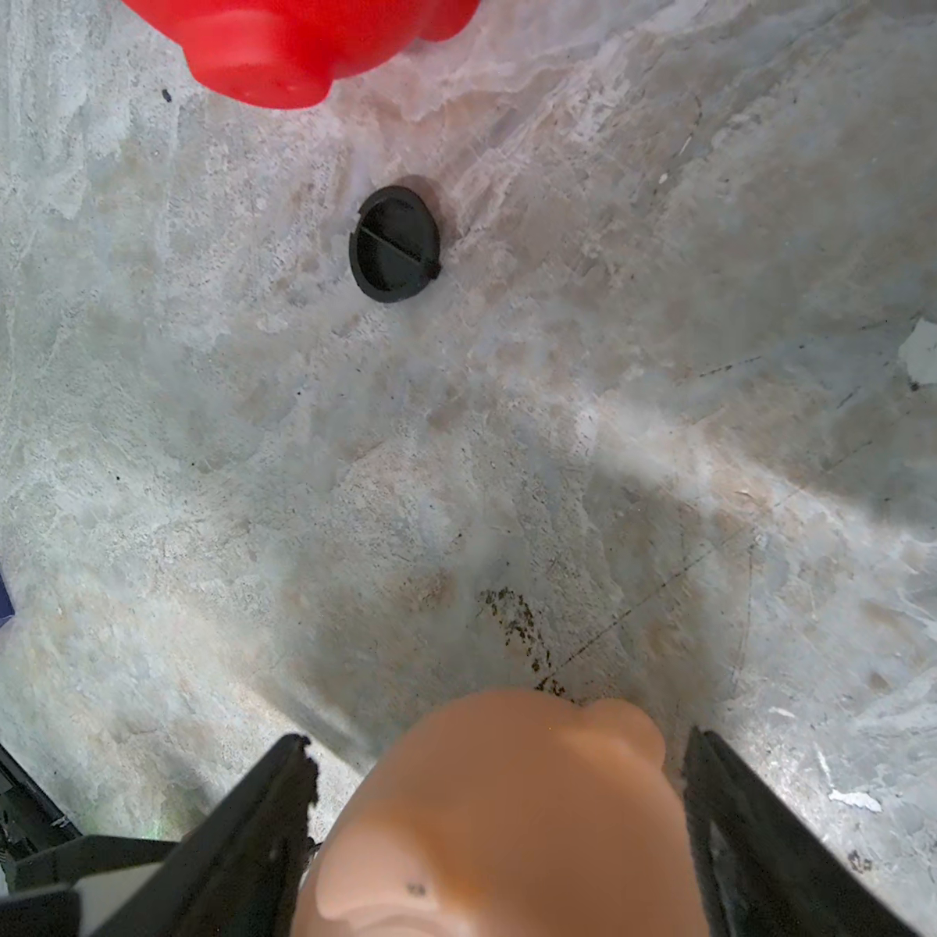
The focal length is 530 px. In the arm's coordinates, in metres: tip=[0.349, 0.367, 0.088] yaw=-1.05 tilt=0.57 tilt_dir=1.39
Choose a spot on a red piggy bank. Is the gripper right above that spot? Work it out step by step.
Red piggy bank: at (265, 50)
Spot straight below the gripper: (601, 607)
Error right in the picture: about -0.068 m
Error up in the picture: about 0.138 m
Picture right, in the arm's axes = (cos(yaw), sin(yaw)) = (cos(-1.05), sin(-1.05)) = (0.498, -0.867)
Picture up, in the arm's axes = (-sin(yaw), cos(yaw)) = (0.867, 0.498)
Move = error right * picture right + error up * picture up = -0.068 * (0.498, -0.867) + 0.138 * (0.867, 0.498) = (0.086, 0.128) m
New position = tip + move = (0.349, 0.367) + (0.086, 0.128) = (0.435, 0.495) m
Distance to move = sqrt(0.086^2 + 0.128^2) = 0.154 m
Lined up (within 0.02 m)? 0.154 >= 0.02, so no
